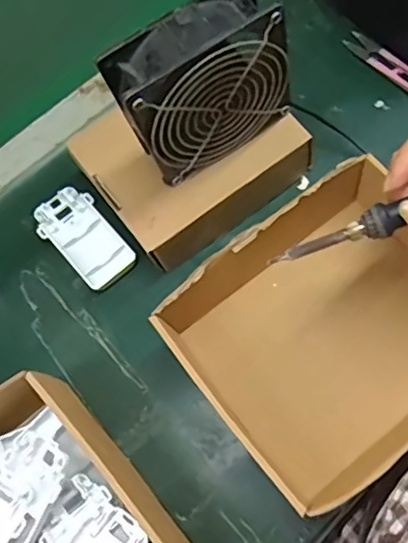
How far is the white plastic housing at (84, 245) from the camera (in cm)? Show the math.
Opposite edges: (52, 197), (116, 280)
True size ≈ 9.1 cm
Size in pixels = √((116 - 52)² + (280 - 197)²) = 105 px
Focal length ≈ 560 px
Depth = focal length × true size / size in pixels = 560 × 9.1 / 105 = 48.5 cm
